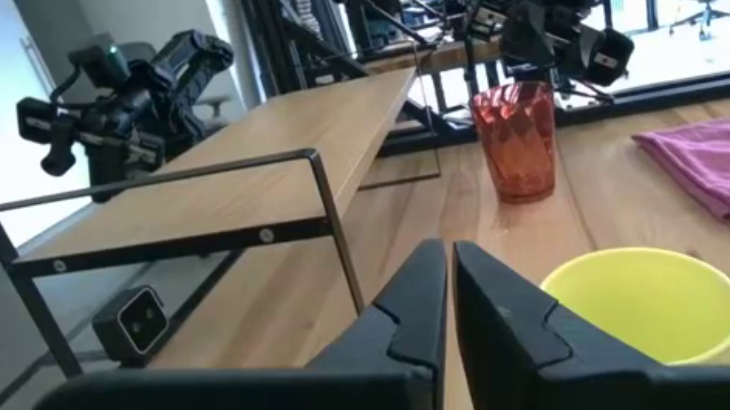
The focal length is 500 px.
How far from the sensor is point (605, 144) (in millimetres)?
605

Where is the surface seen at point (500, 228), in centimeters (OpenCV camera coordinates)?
(13.7, 2.3, 49.5)

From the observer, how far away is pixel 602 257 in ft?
0.820

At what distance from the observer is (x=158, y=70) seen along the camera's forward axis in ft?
2.512

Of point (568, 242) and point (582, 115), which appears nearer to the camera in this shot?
point (568, 242)

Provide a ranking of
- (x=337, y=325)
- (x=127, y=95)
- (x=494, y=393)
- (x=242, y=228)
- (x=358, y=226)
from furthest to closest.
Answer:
(x=127, y=95)
(x=358, y=226)
(x=337, y=325)
(x=242, y=228)
(x=494, y=393)

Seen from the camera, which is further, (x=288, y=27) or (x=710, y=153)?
(x=288, y=27)

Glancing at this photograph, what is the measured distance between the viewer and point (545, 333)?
0.214ft

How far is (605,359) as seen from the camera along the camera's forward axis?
0.058 m

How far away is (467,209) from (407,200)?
0.093 meters

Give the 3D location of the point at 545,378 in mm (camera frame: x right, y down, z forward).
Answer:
(22, 21, 60)

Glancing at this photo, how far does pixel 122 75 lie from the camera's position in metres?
0.713

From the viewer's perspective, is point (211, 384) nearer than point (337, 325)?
Yes

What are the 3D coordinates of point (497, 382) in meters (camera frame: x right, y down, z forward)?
(0.021, 0.028, 0.079)

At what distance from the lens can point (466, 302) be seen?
94 mm

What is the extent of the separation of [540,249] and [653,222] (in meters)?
0.104

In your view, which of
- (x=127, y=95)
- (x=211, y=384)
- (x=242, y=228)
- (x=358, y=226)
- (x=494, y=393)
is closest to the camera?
(x=211, y=384)

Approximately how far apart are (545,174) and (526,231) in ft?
0.261

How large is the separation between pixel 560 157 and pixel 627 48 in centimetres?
15.9

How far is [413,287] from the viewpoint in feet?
0.263

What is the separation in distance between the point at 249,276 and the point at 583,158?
41.2cm

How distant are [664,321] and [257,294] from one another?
371 millimetres

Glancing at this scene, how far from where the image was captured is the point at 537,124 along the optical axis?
0.488m
